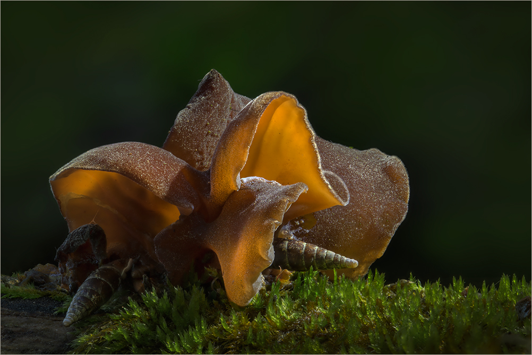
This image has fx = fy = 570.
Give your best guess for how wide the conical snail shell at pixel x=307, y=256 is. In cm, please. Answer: 0.4
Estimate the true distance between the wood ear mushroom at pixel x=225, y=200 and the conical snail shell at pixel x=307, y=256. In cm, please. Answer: 1.4
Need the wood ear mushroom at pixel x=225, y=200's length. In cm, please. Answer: 5.3
